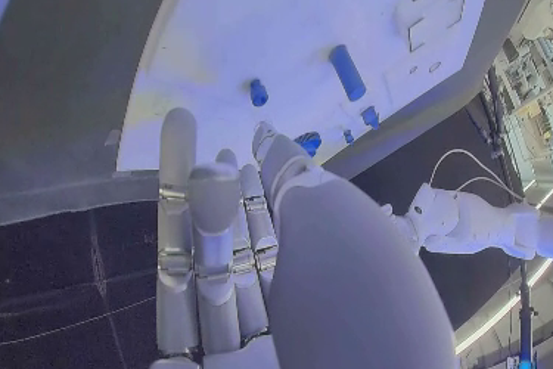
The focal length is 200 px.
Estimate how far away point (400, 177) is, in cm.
81.4
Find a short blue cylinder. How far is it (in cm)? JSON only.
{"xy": [341, 58], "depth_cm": 14.4}
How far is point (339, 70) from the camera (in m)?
0.145
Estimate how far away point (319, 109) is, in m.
0.247
